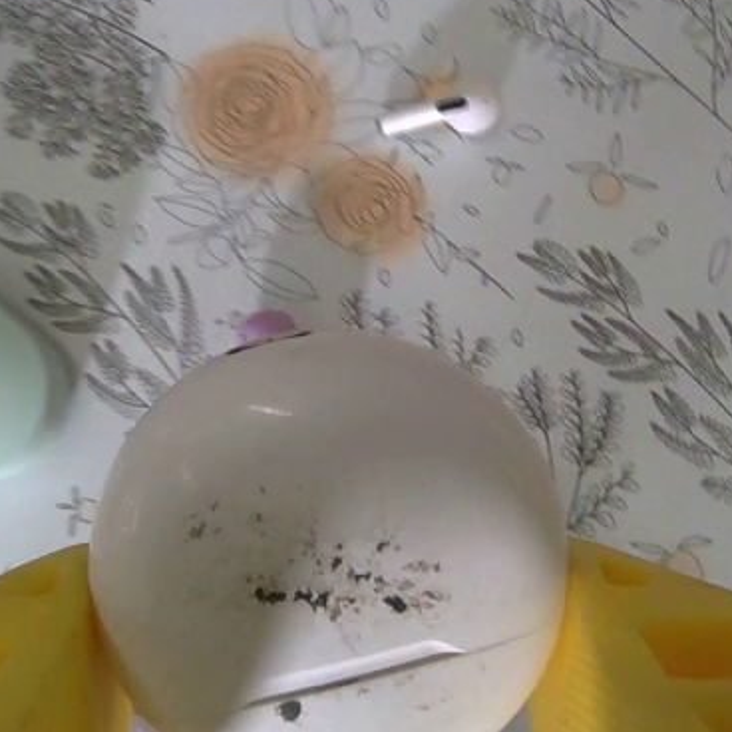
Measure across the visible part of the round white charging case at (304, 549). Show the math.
Actual size ≈ 4.7 cm
Opposite edges: (90, 549), (567, 549)
Size in the image = 567 - 90 = 477 px
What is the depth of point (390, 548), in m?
0.070
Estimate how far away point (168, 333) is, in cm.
20.1
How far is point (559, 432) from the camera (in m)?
0.196
